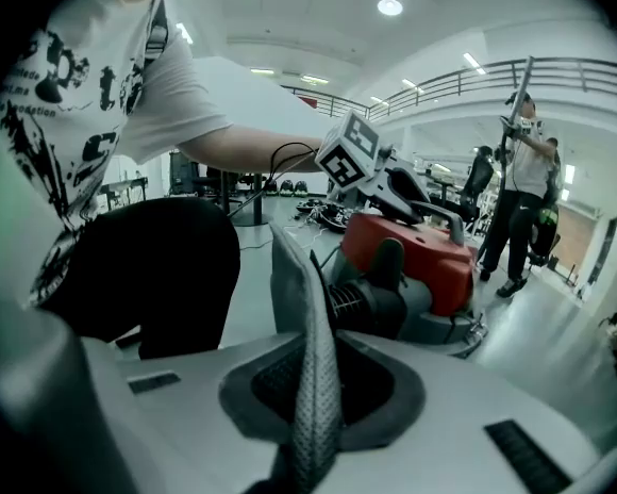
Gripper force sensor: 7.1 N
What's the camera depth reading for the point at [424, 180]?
148.1 cm from the camera.
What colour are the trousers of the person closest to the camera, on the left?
They are black.
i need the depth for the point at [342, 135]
Its depth is about 17.5 cm.
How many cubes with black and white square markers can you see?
There is one cube with those markers.
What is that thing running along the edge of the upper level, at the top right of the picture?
It is a railing.
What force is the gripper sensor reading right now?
The gripper force sensor reads 7.1 N.
